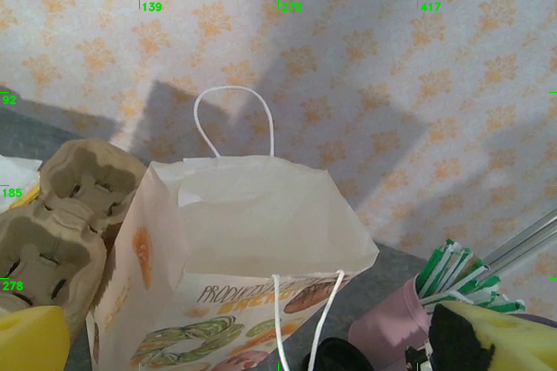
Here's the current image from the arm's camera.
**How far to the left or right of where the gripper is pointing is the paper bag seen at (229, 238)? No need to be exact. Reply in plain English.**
Compared with the fingertips, the paper bag seen at (229, 238) sits off to the side by 22 mm to the left.

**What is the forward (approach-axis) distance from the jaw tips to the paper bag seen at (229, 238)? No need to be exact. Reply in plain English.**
Counting only the direction the gripper points, the paper bag seen at (229, 238) is ahead of the jaw tips by 323 mm.

